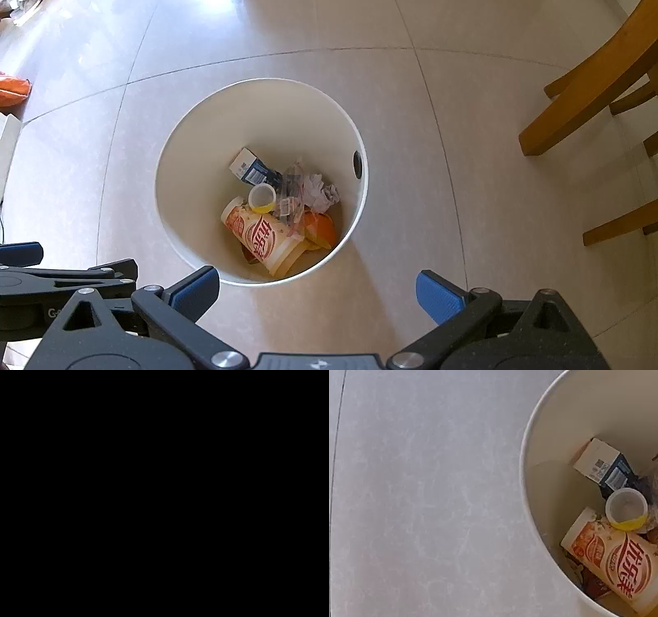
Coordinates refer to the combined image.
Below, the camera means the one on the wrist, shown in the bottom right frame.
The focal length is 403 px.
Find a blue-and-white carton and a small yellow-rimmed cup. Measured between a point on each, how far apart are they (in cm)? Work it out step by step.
Blue-and-white carton: pixel (600, 461), depth ~ 41.8 cm
Small yellow-rimmed cup: pixel (625, 509), depth ~ 43.0 cm
Gap across the image ~ 5.8 cm
Depth gap = 43.0 - 41.8 = 1.2 cm
Straight-line distance = sqrt(gap across the image**2 + depth gap**2) = sqrt(5.8**2 + 1.2**2) = 5.9 cm
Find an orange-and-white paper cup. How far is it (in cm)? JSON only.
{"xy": [623, 569], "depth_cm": 41.6}
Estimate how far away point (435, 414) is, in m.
0.608
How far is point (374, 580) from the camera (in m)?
0.552
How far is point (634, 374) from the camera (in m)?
0.348
